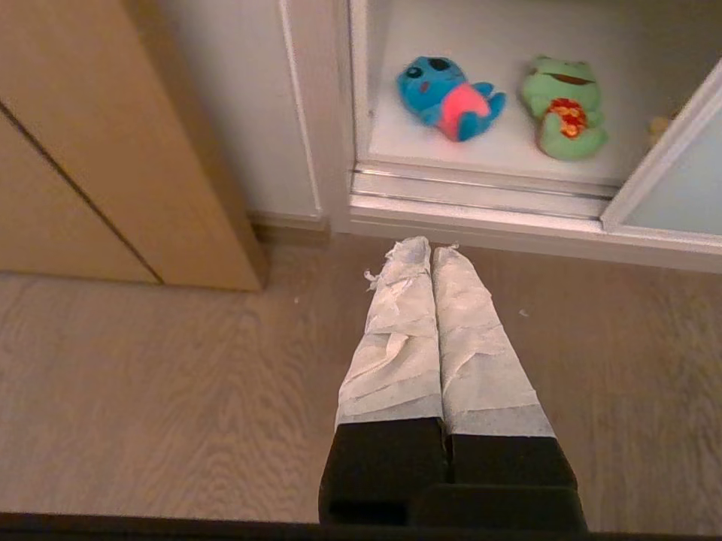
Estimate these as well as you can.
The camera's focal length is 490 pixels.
From where the picture was taken, point (106,45) is about 363 mm away.
Point (535,319) is at a depth of 782 mm.
Looking through the camera, point (96,377) is about 751 mm away.
Comparing how far point (197,33) and point (590,138) are from the camera, the nearer is point (197,33).
From the lens, point (18,164) is about 514 mm away.
Straight-line distance, point (96,377) to point (18,164): 365 mm.
The image puts point (256,92) at a depth of 558 mm.
